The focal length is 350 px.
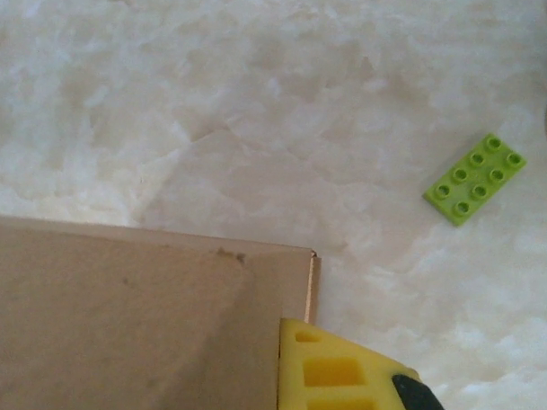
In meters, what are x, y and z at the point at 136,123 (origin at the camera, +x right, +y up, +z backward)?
(-0.115, 0.069, -0.296)

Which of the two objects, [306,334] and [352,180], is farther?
[352,180]

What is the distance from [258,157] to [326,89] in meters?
0.077

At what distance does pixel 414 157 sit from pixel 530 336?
13.4 centimetres

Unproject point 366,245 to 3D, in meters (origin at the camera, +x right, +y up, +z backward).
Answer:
(0.064, -0.028, -0.244)

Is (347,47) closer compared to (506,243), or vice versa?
(506,243)

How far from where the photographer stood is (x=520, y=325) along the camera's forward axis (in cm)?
21.9

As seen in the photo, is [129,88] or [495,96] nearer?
[495,96]

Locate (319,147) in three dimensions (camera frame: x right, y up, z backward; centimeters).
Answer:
(3.5, 4.4, -26.8)

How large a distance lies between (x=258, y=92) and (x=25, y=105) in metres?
0.218

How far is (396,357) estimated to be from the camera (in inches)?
8.81

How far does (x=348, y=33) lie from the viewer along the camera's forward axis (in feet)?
0.951

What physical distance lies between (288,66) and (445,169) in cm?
14.7

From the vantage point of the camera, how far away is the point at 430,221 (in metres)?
0.243

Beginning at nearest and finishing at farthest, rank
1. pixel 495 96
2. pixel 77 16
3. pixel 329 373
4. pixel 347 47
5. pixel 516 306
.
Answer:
1. pixel 329 373
2. pixel 516 306
3. pixel 495 96
4. pixel 347 47
5. pixel 77 16

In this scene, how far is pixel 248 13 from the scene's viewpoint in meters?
0.310

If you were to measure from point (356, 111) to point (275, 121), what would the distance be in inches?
2.47

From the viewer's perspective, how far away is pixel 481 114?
0.257 m

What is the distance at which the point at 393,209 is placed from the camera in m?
0.248

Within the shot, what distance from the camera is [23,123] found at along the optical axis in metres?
0.313

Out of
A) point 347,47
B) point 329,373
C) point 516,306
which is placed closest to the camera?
point 329,373

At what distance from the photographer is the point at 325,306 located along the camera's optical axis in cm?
23.8

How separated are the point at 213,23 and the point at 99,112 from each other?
0.128 meters
